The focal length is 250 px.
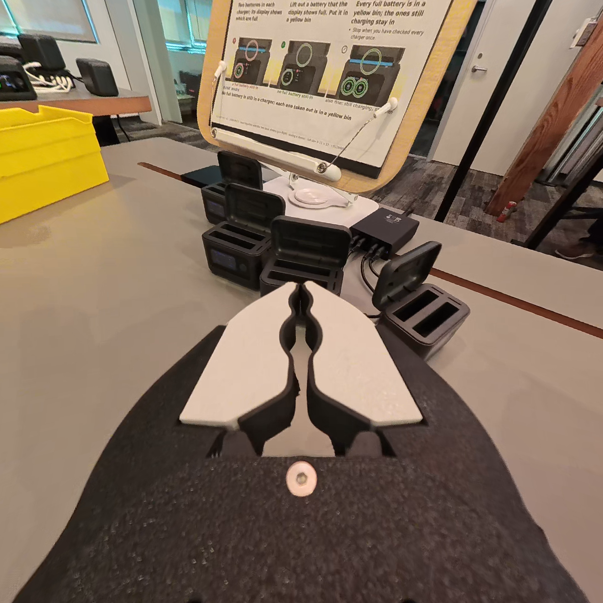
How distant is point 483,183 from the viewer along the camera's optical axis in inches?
110.41

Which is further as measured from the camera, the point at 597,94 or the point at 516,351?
the point at 597,94

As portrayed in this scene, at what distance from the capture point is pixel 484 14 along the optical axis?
243.7cm

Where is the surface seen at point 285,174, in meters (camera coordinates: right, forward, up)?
(-0.032, 0.486, 0.245)

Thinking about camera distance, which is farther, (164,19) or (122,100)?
(164,19)

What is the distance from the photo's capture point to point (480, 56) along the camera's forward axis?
2.612 m

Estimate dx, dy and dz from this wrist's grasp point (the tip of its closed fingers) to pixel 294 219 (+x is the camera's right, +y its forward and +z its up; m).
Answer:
(-0.007, 0.085, 0.065)

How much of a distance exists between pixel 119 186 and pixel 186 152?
0.239 m

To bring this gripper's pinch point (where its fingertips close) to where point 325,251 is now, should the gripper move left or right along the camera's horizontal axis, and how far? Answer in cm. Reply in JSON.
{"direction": "right", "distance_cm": 2.4}

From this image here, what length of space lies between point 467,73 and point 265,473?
4075 mm

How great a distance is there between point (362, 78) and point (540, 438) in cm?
37.0

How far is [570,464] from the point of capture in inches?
7.26

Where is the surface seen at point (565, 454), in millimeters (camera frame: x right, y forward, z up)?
(197, 189, -115)

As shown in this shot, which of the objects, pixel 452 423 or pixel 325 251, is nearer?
pixel 452 423

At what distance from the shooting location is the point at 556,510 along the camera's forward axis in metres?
0.164

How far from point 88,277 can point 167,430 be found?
312 mm

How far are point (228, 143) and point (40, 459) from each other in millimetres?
383

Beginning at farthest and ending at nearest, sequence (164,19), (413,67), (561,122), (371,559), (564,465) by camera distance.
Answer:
(164,19) > (561,122) > (413,67) > (564,465) > (371,559)

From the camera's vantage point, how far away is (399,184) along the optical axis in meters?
2.564

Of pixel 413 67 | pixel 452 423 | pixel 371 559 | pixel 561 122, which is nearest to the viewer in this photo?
pixel 371 559

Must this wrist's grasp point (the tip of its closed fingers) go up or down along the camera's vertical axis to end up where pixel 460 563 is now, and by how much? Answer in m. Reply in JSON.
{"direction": "down", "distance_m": 0.050}

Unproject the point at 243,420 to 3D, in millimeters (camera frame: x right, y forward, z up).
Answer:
(-15, 64, -30)

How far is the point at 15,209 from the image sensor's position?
355mm

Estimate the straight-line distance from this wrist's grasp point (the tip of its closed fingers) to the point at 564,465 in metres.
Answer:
0.233

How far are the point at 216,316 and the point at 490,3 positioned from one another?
3.990 m

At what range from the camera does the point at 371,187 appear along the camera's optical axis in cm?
28.5

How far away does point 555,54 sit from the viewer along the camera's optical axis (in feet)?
7.675
